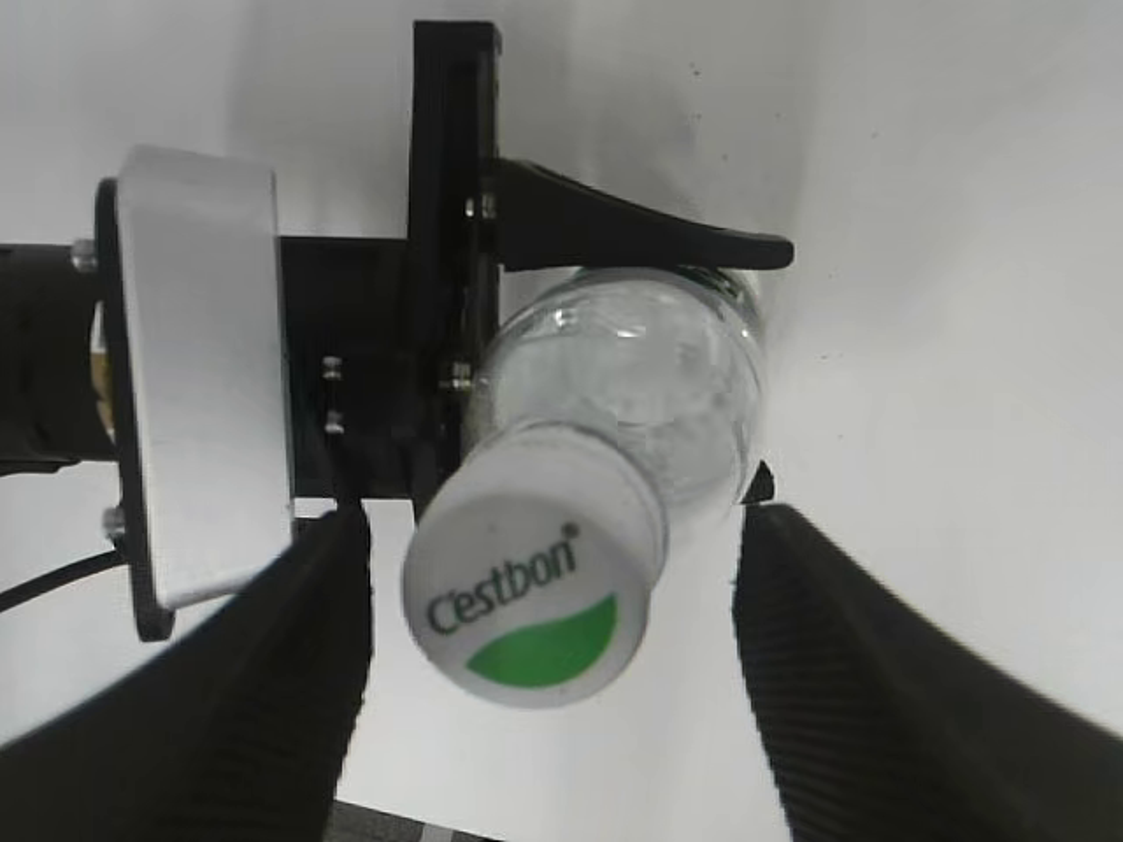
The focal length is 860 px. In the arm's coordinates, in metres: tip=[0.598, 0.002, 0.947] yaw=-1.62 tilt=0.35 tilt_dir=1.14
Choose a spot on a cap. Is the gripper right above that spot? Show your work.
Cap: pixel (536, 576)
Spot straight below the gripper: (558, 571)
Gap right in the image ≈ 0.004 m
Gap up in the image ≈ 0.011 m
Image right, in the arm's axes = (cos(yaw), sin(yaw)) = (cos(-1.62), sin(-1.62)) = (-0.049, -0.999)
Image up, in the arm's axes = (-sin(yaw), cos(yaw)) = (0.999, -0.049)
Move = gap right * image right + gap up * image up = 0.004 * (-0.049, -0.999) + 0.011 * (0.999, -0.049) = (0.011, -0.005) m
Target = tip + move = (0.598, 0.002) + (0.011, -0.005) = (0.609, -0.003) m
Distance to move = sqrt(0.011^2 + (-0.005)^2) = 0.012 m
Lined up (within 0.02 m)? 0.012 < 0.02, so yes
